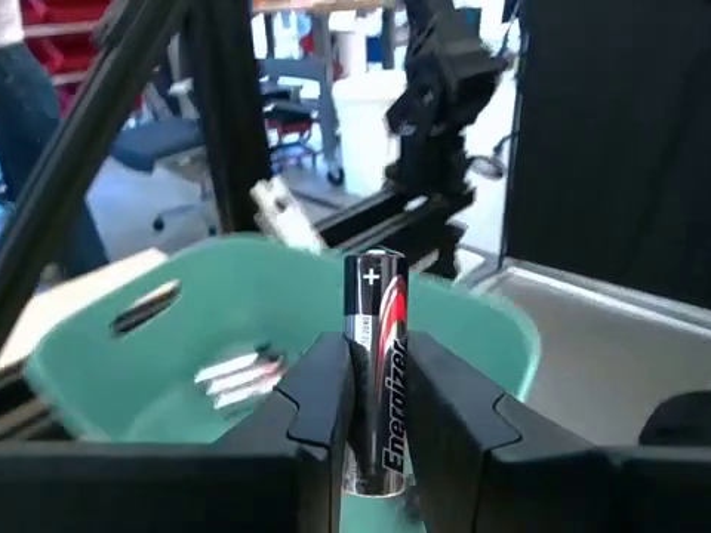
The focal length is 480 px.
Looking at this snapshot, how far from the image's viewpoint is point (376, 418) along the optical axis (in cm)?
9.3

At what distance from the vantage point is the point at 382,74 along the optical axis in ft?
8.237

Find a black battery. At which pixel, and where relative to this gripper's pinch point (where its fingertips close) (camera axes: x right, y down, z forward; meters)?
(378, 356), offset (0.000, -0.002, -0.015)

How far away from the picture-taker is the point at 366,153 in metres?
2.416

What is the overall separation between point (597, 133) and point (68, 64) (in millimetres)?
2986

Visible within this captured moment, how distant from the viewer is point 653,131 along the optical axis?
57.54 inches

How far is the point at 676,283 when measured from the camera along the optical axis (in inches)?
63.48

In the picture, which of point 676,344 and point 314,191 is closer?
point 676,344

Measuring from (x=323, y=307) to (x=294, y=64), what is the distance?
249.7cm

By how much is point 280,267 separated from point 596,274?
170.2cm

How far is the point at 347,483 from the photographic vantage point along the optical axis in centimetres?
9.2

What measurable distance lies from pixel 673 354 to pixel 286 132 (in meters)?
2.144

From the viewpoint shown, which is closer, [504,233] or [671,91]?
[671,91]

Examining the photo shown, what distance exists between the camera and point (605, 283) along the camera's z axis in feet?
5.680

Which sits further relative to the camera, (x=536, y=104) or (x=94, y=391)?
(x=536, y=104)

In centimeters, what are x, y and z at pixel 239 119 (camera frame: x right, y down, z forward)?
(-6.9, -8.7, 28.1)

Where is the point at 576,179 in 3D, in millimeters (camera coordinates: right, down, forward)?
(734, -288, 1635)

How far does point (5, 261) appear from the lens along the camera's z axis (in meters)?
0.209
